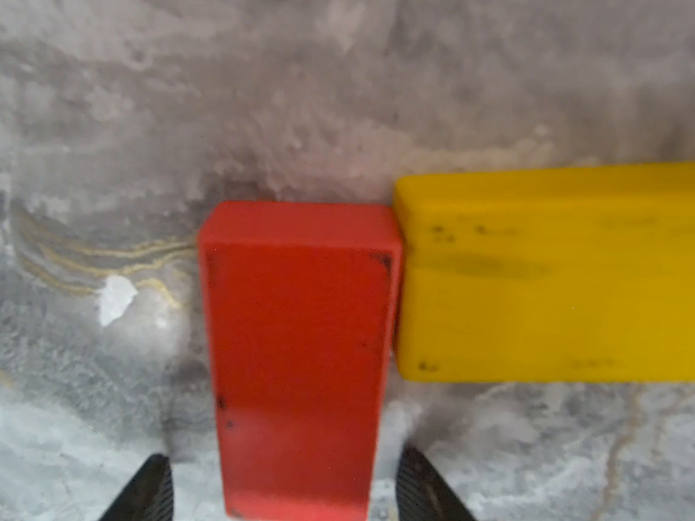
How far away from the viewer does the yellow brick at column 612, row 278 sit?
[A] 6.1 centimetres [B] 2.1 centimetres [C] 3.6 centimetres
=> A
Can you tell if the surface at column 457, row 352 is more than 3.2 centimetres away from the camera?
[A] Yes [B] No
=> A
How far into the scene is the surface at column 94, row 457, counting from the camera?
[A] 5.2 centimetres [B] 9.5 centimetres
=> B
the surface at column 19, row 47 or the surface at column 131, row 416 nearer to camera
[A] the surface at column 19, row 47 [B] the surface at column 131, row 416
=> A
